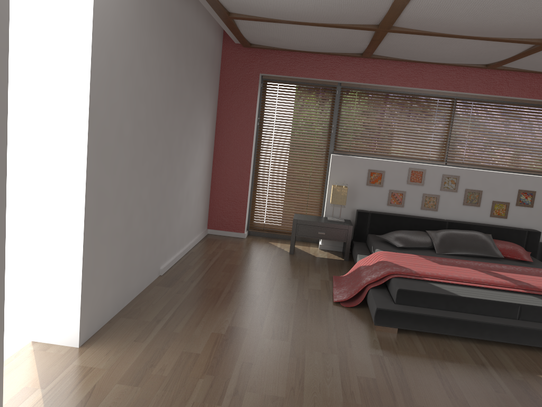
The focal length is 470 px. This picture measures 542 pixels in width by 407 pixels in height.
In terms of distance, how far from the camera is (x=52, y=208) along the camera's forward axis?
107 inches

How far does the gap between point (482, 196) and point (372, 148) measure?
1.44m

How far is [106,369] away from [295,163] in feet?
13.1

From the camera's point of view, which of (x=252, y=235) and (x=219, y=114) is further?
(x=252, y=235)

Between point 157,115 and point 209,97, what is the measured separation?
181 cm

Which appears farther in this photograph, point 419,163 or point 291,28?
point 419,163

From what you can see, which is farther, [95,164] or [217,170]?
[217,170]

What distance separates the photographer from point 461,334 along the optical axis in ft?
11.4

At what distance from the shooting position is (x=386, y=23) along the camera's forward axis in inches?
150

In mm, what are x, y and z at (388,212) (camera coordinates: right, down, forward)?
(1463, 115, 5830)

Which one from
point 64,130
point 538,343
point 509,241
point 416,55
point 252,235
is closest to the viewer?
point 64,130

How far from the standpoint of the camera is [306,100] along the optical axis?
6.06m

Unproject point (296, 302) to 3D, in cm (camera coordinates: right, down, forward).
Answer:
(21, 84, 399)

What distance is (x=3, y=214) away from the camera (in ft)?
6.52

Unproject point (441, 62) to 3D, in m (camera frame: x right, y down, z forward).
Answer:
(1.90, -1.57, 5.23)

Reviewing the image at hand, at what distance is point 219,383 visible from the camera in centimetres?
260

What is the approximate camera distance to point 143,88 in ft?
11.1

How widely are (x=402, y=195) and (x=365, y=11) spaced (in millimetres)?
2793

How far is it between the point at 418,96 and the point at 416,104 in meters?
0.10

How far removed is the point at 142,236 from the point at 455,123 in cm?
421

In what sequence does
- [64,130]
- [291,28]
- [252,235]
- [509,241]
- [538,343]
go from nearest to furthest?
[64,130] → [538,343] → [291,28] → [509,241] → [252,235]

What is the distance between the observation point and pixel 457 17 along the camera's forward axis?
332 centimetres

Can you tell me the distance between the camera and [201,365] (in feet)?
9.11
